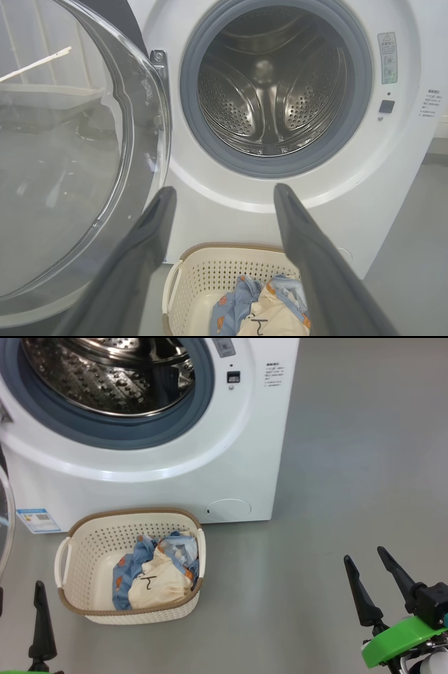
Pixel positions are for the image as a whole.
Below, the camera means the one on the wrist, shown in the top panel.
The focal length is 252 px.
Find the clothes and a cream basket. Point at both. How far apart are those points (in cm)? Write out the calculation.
Clothes: pixel (262, 310), depth ≈ 45.4 cm
Cream basket: pixel (202, 285), depth ≈ 55.3 cm
Offset across the image ≈ 12.1 cm
Depth offset = 55.3 − 45.4 = 9.9 cm
Total distance = √(offset across the image² + depth offset²) = √(12.1² + 9.9²) = 15.6 cm
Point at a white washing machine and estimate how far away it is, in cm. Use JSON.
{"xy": [393, 184], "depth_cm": 47.0}
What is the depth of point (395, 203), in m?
0.488
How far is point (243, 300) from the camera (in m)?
0.500
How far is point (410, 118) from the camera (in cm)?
41.4
